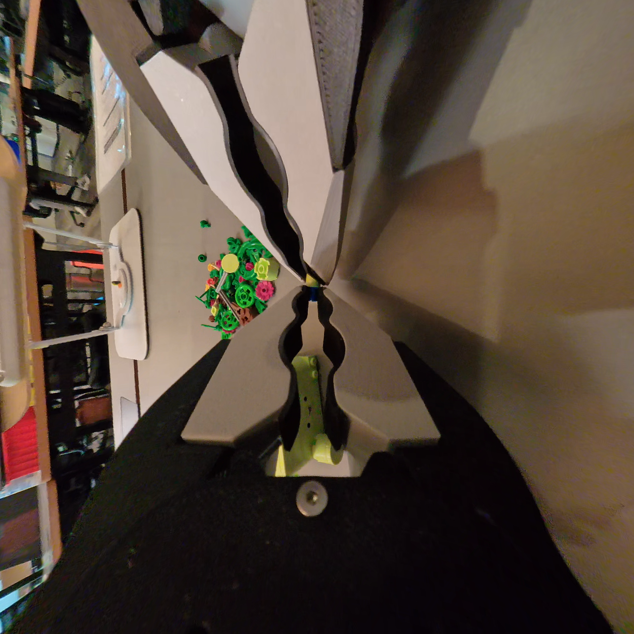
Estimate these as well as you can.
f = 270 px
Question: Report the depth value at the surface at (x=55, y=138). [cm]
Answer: roughly 416.7 cm

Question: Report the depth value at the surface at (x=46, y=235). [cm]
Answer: roughly 470.5 cm

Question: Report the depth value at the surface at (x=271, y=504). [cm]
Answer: roughly 4.9 cm

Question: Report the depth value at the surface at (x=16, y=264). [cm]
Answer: roughly 28.3 cm

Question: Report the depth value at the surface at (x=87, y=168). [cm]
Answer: roughly 378.3 cm

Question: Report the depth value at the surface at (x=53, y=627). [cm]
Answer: roughly 3.7 cm

